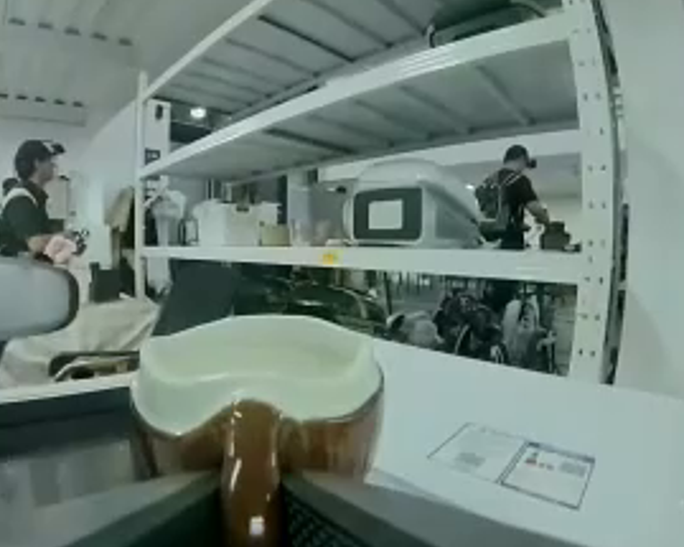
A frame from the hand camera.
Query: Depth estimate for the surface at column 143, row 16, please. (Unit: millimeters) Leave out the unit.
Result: 2433
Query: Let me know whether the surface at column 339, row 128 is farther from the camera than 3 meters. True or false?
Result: false
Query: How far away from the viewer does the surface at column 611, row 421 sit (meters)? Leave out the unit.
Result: 0.278
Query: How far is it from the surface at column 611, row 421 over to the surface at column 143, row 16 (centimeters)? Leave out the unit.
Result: 349.7
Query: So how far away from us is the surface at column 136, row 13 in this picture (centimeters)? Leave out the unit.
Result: 237.8
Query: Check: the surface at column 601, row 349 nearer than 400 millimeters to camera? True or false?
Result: false
